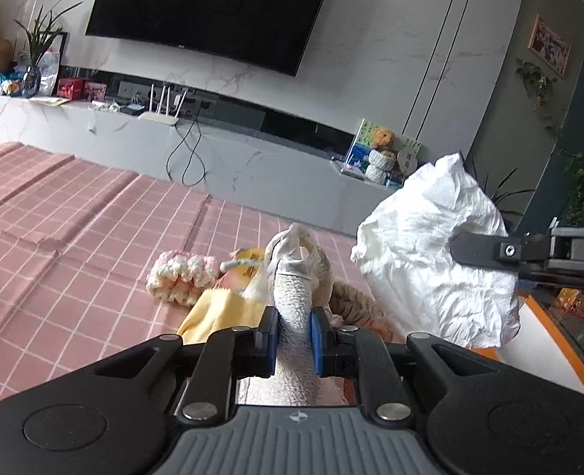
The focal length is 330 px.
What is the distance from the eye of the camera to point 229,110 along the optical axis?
1.639 metres

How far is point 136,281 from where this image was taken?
368mm

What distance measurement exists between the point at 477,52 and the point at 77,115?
2239 millimetres

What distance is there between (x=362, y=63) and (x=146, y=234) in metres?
1.537

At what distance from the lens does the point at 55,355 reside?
23.5 centimetres

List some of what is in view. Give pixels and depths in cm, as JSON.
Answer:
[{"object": "pink checked cloth", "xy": [54, 229], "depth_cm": 38.2}, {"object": "yellow cloth", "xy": [221, 311], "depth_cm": 29.2}, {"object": "grey-white sock-like cloth", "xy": [294, 295], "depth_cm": 13.1}]

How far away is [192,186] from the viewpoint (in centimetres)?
155.6

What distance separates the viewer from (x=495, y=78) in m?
1.574

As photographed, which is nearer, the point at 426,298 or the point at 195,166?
the point at 426,298

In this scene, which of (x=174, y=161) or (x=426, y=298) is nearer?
(x=426, y=298)

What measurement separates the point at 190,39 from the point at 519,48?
198.3 centimetres

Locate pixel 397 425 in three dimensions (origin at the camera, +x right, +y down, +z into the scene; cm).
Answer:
(2.0, 3.6, 5.4)

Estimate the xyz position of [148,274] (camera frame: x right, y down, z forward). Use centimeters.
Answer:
(-16.7, 4.3, 35.7)

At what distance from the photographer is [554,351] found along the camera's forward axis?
348mm

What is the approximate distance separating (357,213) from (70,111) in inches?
62.72

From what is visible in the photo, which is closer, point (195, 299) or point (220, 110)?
point (195, 299)

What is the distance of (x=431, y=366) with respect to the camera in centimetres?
7.2

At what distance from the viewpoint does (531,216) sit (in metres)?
2.038
